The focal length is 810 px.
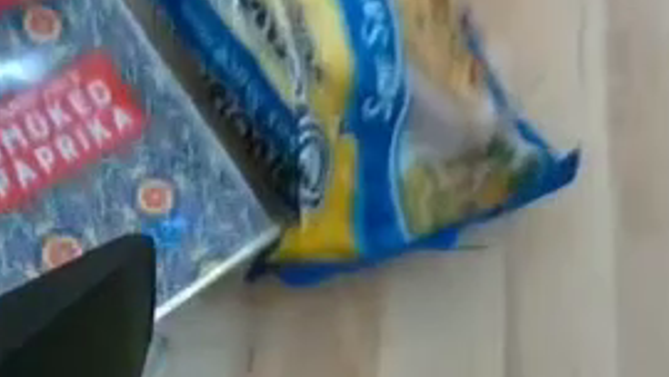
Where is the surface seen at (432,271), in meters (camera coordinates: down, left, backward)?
(0.026, -0.031, -0.253)

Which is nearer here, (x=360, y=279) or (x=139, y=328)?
(x=139, y=328)

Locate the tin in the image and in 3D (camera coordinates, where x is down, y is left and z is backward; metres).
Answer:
(33,150), at (-0.008, 0.062, -0.169)

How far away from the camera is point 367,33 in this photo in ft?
0.740

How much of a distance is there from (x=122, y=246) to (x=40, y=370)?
0.026 m

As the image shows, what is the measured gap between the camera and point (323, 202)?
204 millimetres

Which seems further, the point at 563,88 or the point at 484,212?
the point at 563,88

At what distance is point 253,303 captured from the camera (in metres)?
0.226

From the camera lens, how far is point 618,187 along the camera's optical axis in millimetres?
297

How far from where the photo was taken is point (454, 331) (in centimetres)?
25.1

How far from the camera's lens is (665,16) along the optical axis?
336 mm

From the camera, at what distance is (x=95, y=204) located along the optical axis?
0.171m

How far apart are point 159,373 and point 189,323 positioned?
0.015 m

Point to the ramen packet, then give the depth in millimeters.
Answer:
[358, 48], 223 millimeters

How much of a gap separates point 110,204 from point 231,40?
63mm

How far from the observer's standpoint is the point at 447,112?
238mm

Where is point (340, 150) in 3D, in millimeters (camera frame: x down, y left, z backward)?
(-10, -2, -212)

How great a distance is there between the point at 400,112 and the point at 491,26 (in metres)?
0.084

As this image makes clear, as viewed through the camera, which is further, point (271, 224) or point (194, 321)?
point (194, 321)
